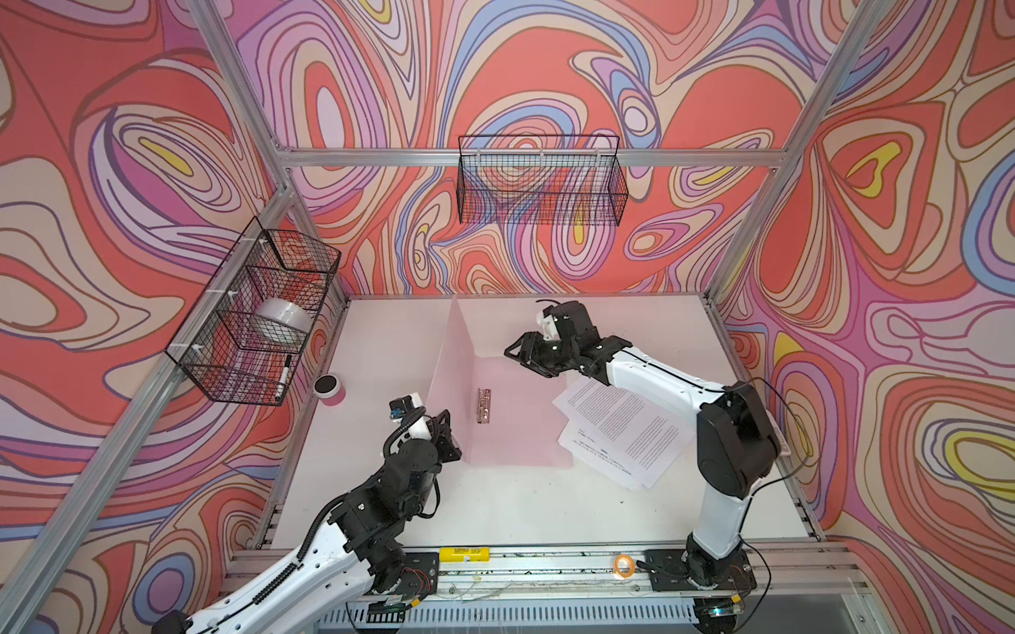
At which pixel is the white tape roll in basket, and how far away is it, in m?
(287, 314), 0.739 m
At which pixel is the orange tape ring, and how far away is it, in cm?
(625, 566), 75.8 cm
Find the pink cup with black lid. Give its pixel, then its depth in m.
(327, 387), 0.950 m
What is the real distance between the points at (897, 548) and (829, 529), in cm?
15.8
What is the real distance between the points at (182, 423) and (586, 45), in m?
1.037
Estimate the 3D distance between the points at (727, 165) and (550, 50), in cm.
52.3
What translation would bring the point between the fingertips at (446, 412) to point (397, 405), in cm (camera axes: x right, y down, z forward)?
-6.1, -3.8, -12.5
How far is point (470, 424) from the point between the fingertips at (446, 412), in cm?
20.1
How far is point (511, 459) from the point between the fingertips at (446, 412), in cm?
22.1
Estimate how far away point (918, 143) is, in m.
0.641
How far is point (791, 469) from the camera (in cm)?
93.2
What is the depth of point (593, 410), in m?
0.977
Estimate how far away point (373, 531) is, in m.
0.529
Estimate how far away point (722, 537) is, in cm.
60.7
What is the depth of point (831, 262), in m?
0.808
